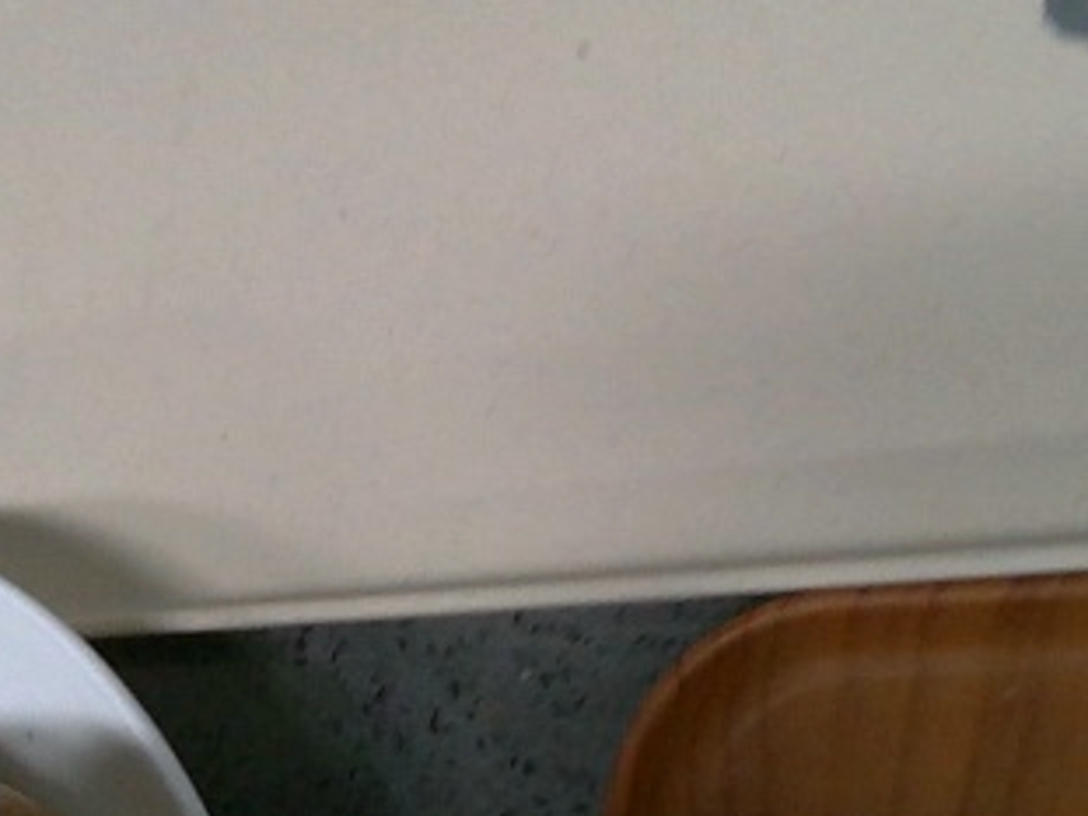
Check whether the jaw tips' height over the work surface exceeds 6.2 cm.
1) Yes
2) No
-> 1
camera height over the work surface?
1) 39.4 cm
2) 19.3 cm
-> 2
